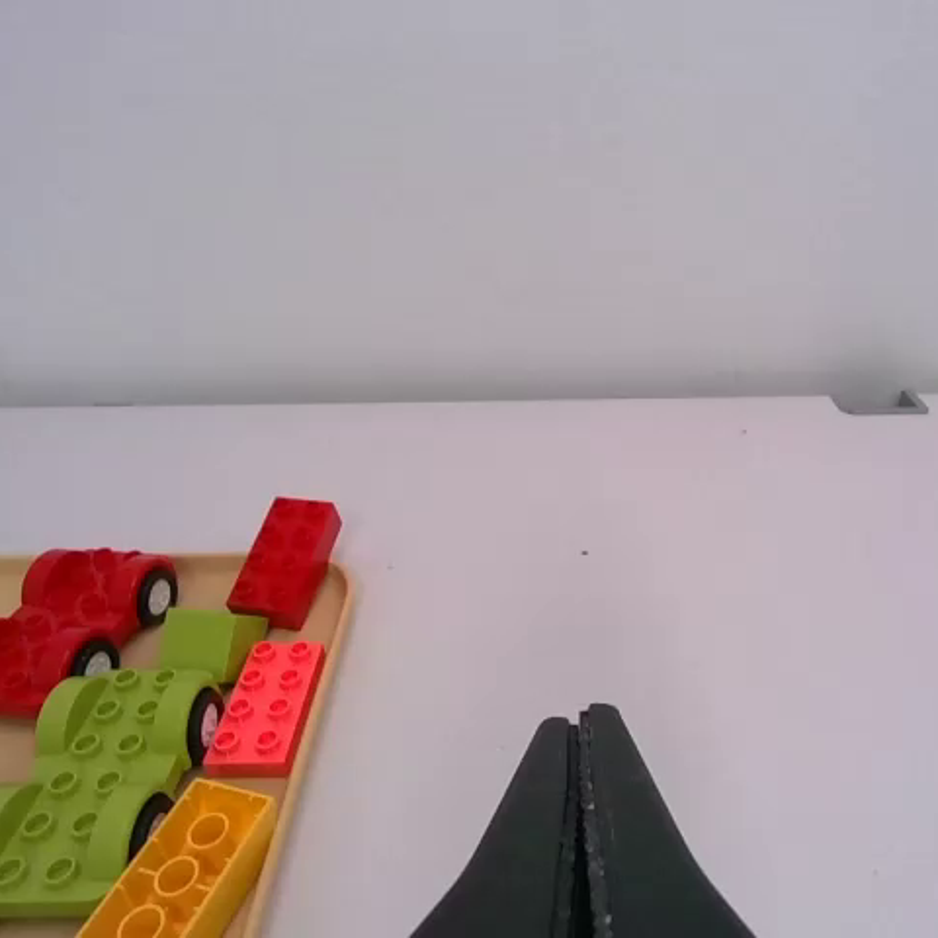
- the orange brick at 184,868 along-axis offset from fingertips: 9.2 cm.
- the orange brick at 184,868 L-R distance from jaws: 12.5 cm left.
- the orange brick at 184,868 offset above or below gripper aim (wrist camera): 14.6 cm down.
